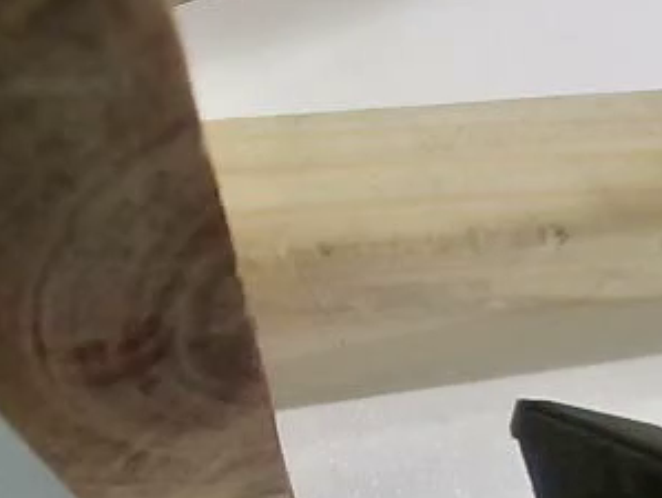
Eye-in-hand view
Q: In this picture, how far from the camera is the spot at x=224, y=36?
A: Approximately 8.1 inches.
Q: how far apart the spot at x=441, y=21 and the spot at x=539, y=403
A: Approximately 5.7 inches.
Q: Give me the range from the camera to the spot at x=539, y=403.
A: Approximately 3.8 inches.
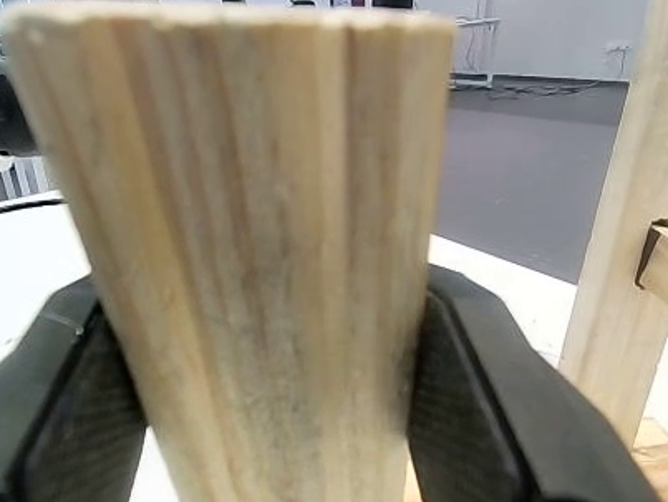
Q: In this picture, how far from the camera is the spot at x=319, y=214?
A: Approximately 2.4 inches.
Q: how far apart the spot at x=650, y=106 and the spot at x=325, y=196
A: Approximately 7.3 inches.
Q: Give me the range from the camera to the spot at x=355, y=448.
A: Approximately 3.2 inches.
